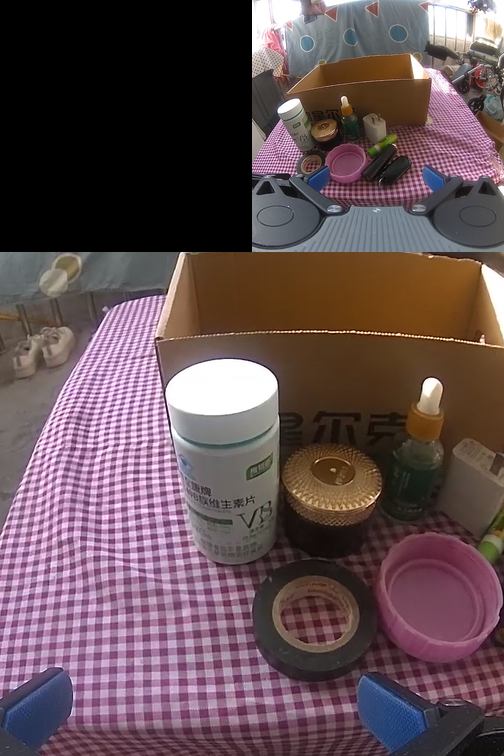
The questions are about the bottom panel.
the white plastic vitamin bottle near (224, 469) depth estimate = 188 mm
the white plastic vitamin bottle near (224, 469) grip opening = 46 mm
the white cube charger near (478, 484) z-depth = 219 mm
